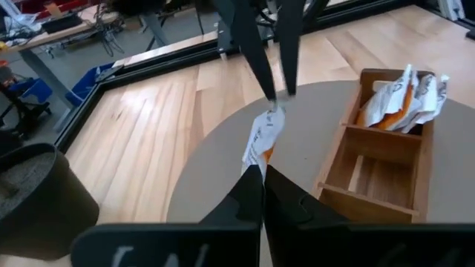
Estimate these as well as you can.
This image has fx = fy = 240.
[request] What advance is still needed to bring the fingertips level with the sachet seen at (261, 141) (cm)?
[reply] 0.7
